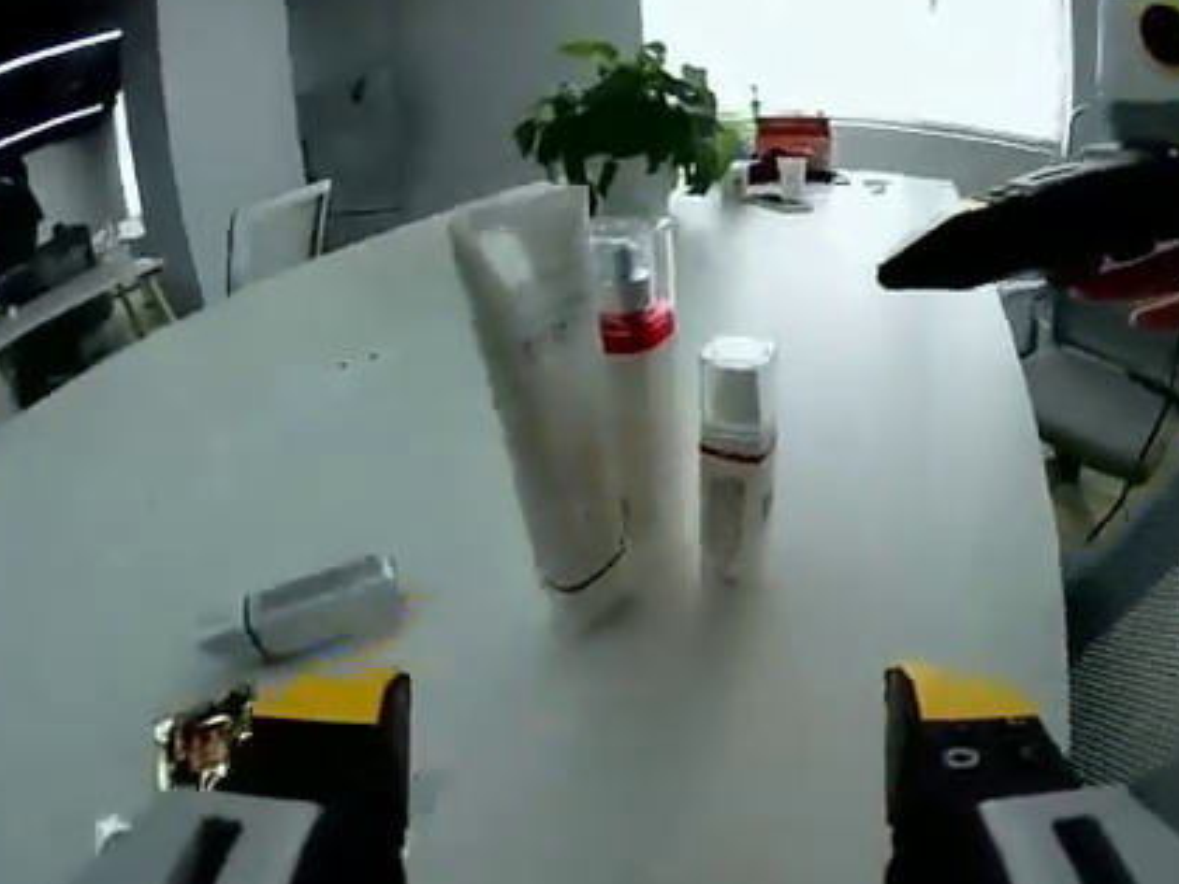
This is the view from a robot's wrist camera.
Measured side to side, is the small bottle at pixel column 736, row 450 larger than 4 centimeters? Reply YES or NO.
NO.
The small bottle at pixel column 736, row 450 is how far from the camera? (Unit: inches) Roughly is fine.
Somewhere near 9 inches.
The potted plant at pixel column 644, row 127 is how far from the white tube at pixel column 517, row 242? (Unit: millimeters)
Somewhere around 812 millimeters.
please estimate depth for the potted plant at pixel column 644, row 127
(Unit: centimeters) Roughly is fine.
That's 88 centimeters.
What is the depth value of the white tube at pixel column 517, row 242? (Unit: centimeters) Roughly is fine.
Its depth is about 18 centimeters.
